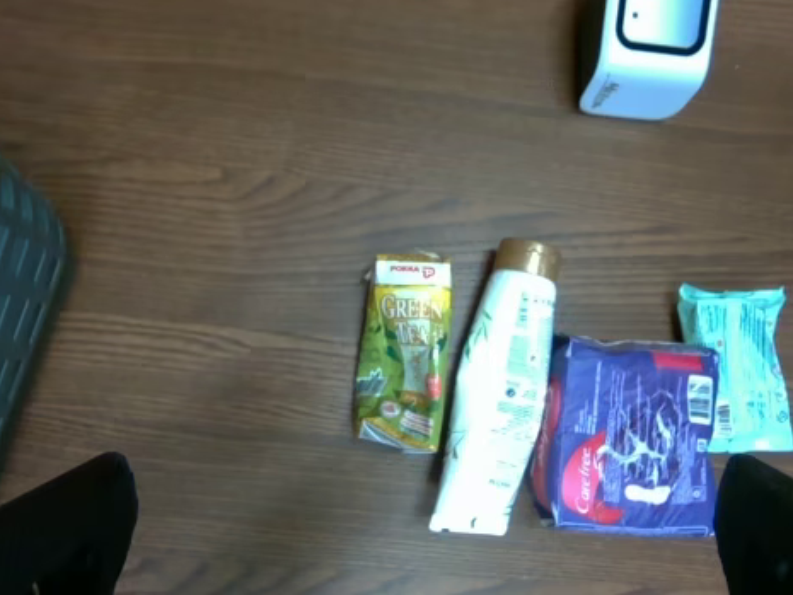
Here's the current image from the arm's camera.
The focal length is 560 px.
Operator: How much does the white tube measure along its longest side? No need to be exact. Use a full sentence.
Robot: Judging from the image, the white tube is about 8 in long.
Operator: How long is it, the green packet at (408,307)? No need to be exact. Use a full sentence.
Robot: A ruler laid along the green packet at (408,307) would read about 5 in.
Operator: Please determine how far apart the white tube at (500,392) and the green packet at (408,307) are. No need to be exact. Use a full sentence.
Robot: Measured point to point, the white tube at (500,392) and the green packet at (408,307) are 4 in apart.
Operator: Is the white tube more than 1 in wide, edge to edge?
Robot: yes
